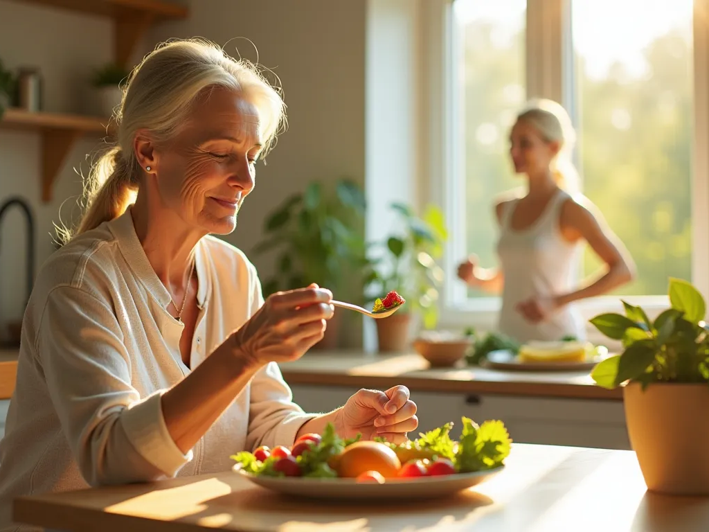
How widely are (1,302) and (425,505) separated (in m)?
2.79

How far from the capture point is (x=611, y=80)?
3.33m

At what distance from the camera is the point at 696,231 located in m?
3.13

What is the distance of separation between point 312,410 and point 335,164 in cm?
109

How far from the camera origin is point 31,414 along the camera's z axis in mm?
1400

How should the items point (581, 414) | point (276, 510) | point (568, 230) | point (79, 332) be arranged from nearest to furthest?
point (276, 510), point (79, 332), point (581, 414), point (568, 230)

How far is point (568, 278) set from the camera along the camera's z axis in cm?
310

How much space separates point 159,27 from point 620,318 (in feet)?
10.7

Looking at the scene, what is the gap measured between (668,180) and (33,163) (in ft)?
7.34

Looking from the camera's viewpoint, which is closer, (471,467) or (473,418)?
(471,467)

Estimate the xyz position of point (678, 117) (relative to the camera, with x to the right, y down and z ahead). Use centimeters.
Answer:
(103, -47, 319)

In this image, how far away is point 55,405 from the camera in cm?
127

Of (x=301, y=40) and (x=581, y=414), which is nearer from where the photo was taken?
(x=581, y=414)

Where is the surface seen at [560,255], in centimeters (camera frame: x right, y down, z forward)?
(63, -3, 307)

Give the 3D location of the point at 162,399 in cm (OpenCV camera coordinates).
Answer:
(-23, 16, 118)

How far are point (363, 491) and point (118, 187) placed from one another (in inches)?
32.5

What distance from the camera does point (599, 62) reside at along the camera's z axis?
3353 millimetres

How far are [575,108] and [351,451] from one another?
2.57 m

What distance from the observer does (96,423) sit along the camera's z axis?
1.19 meters

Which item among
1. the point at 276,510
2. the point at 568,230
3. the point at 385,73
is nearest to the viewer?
the point at 276,510

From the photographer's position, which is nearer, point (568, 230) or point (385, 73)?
point (568, 230)

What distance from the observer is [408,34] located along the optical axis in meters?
3.71

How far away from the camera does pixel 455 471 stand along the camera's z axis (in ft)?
3.62
